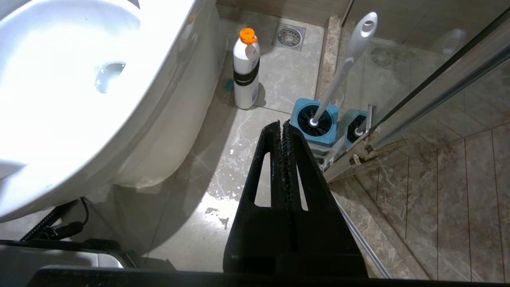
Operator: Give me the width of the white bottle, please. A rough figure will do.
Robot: 60 millimetres.
